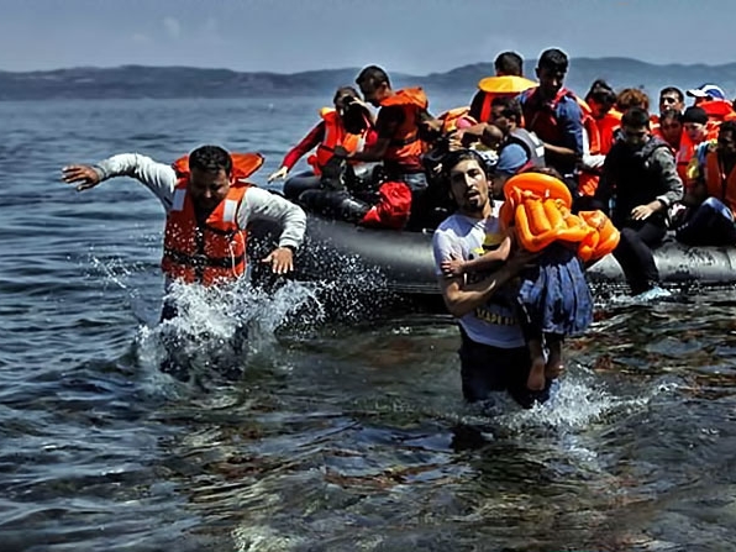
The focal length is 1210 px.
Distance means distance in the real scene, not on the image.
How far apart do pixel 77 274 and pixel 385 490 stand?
8041 millimetres

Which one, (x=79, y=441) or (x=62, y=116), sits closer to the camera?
(x=79, y=441)

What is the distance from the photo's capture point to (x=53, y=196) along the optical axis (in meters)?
21.5

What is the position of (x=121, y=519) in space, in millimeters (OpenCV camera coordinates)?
(-1186, 1171, 5792)

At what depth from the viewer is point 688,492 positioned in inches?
228

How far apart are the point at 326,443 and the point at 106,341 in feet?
12.2

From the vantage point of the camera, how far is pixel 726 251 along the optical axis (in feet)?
34.4

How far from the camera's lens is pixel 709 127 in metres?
11.6

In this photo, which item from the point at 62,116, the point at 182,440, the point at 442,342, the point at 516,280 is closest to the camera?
the point at 516,280

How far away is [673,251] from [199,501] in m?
5.77

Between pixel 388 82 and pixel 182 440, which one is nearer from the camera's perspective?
pixel 182 440

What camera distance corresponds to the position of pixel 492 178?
6999 mm

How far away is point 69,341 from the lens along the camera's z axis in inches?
394

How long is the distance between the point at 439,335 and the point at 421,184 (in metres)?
1.50

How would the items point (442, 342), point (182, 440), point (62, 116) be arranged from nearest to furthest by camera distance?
point (182, 440) → point (442, 342) → point (62, 116)

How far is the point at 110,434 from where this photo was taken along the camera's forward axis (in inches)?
283

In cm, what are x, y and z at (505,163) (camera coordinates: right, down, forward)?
(79, -64, 692)

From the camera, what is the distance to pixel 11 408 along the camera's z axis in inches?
310

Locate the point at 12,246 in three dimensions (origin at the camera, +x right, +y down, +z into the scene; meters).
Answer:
(-4.55, -0.38, 15.40)

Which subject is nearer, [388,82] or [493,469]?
[493,469]

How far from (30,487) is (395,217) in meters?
4.37

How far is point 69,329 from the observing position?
34.5 feet

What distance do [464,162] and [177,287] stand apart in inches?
107
